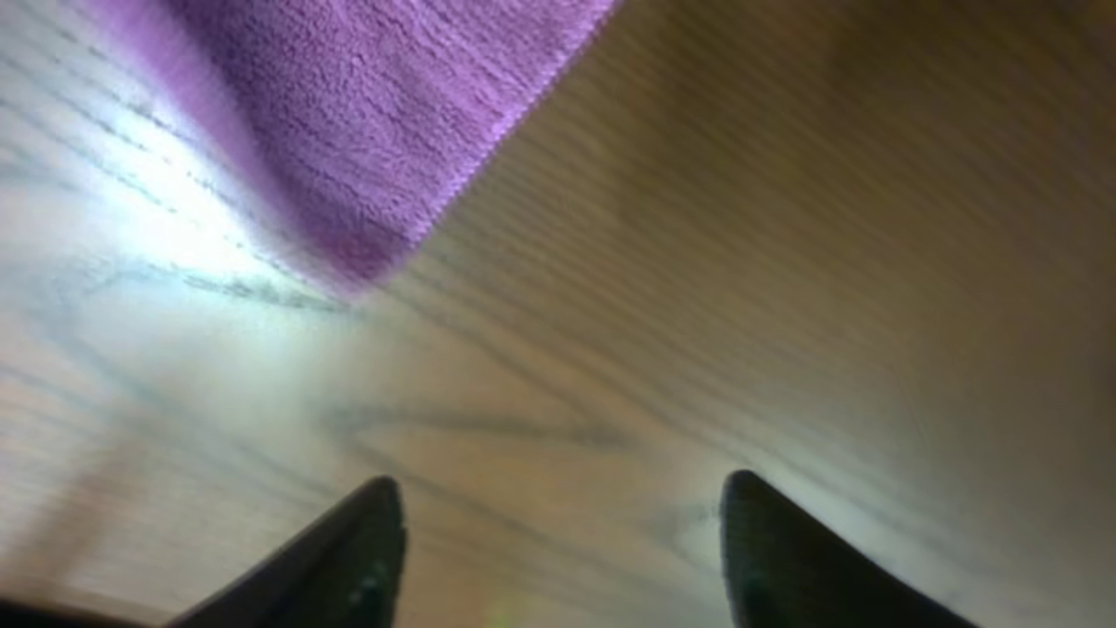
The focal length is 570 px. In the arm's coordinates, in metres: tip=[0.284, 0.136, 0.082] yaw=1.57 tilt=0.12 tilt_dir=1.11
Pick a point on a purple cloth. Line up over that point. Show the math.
Purple cloth: at (358, 96)
Spot straight below the gripper: (521, 282)
Gap right in the picture ≈ -0.041 m
Gap up in the picture ≈ 0.056 m
Picture right, in the arm's axes = (cos(yaw), sin(yaw)) = (cos(1.57), sin(1.57)) = (0.001, 1.000)
Picture up, in the arm's axes = (-sin(yaw), cos(yaw)) = (-1.000, 0.001)
Move = gap right × picture right + gap up × picture up = -0.041 × (0.001, 1.000) + 0.056 × (-1.000, 0.001) = (-0.056, -0.041) m
Goal = tip + move = (0.284, 0.136) + (-0.056, -0.041) = (0.228, 0.095) m
Distance to move = √((-0.056)² + (-0.041)²) = 0.069 m
Lined up before moving (within 0.02 m)? 0.069 ≥ 0.02, so no
